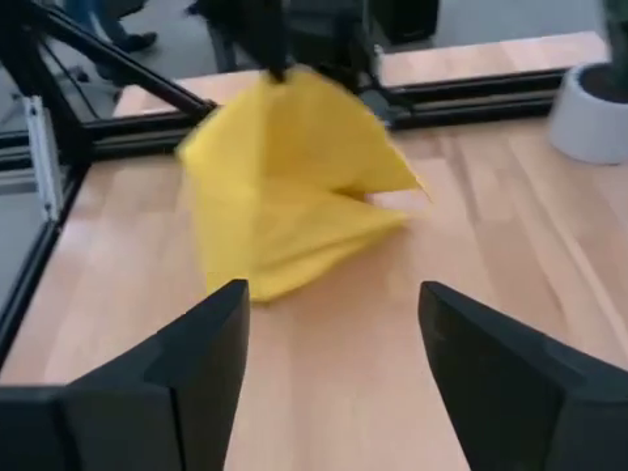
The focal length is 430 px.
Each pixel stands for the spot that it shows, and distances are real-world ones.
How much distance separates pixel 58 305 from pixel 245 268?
0.704 ft

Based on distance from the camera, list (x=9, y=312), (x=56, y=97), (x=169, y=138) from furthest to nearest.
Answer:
(x=169, y=138) > (x=56, y=97) > (x=9, y=312)

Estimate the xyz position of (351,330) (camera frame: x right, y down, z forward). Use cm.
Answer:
(3.3, 8.6, 38.9)

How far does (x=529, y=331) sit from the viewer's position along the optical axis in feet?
0.261

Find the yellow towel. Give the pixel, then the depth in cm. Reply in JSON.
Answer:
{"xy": [284, 216], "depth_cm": 39.0}

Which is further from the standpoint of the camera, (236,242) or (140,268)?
(140,268)

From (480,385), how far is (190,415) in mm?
52

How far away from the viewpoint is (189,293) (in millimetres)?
426

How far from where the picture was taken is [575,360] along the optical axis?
0.226 ft

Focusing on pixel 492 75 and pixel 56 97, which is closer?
pixel 56 97

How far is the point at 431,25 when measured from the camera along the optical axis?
7.837 ft

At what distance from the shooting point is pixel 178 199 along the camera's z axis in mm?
516

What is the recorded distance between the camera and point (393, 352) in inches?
14.68

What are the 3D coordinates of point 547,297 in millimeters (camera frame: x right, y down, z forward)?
(210, 56, 397)

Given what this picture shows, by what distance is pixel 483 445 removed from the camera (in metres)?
0.080

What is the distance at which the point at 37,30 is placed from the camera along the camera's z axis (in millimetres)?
415

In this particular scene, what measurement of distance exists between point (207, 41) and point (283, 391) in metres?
2.668

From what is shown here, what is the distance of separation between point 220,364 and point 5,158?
0.637m
